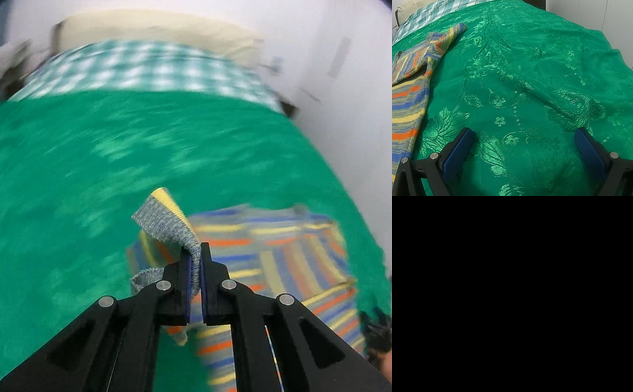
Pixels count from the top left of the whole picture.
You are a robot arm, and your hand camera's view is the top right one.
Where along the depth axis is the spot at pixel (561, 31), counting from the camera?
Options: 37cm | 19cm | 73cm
19cm
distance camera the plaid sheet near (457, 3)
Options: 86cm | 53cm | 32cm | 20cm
86cm
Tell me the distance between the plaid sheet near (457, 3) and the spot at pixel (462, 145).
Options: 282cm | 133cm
133cm
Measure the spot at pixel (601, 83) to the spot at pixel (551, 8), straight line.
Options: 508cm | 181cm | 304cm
181cm
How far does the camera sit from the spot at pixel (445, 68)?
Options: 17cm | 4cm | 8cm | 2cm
17cm
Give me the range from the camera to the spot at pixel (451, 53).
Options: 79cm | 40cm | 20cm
20cm
